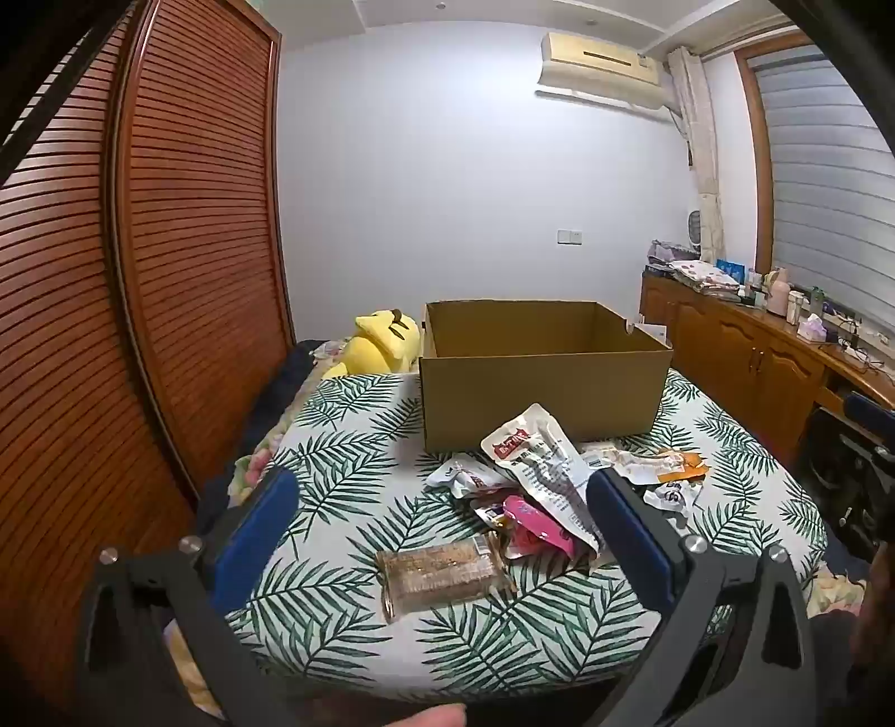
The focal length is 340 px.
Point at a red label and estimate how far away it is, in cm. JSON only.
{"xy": [502, 450], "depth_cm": 31.2}
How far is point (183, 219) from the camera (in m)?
0.581
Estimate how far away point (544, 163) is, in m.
1.830
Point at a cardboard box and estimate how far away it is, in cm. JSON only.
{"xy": [492, 359], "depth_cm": 34.7}
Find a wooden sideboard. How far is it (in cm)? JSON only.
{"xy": [725, 354], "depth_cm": 131.5}
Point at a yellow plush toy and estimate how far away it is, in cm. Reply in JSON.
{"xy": [384, 344], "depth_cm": 106.0}
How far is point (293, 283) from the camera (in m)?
2.131
